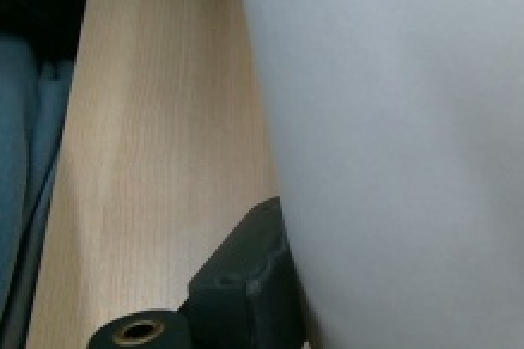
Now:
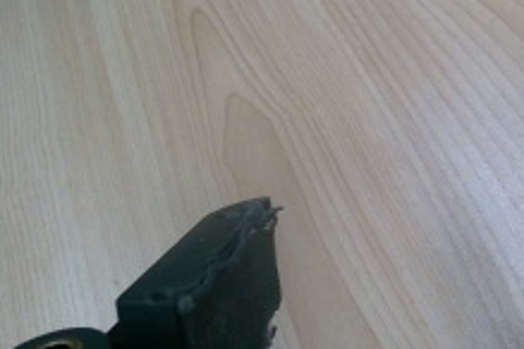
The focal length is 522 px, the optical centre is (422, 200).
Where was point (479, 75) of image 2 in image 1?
out of view
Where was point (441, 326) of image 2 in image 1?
out of view
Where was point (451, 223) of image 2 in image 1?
out of view
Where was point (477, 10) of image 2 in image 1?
out of view
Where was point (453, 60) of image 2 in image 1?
out of view
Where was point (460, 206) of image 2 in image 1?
out of view
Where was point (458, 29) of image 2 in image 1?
out of view
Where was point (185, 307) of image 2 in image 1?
on the gripper
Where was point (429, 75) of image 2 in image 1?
out of view
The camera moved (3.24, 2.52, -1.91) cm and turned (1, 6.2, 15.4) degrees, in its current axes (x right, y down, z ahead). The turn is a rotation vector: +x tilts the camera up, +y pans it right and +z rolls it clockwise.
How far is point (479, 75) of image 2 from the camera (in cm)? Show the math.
In image 1: out of view, so can't triangulate
Estimated depth ≈ 20.9 cm
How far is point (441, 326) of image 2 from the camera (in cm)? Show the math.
In image 1: out of view, so can't triangulate
Estimated depth ≈ 16.5 cm
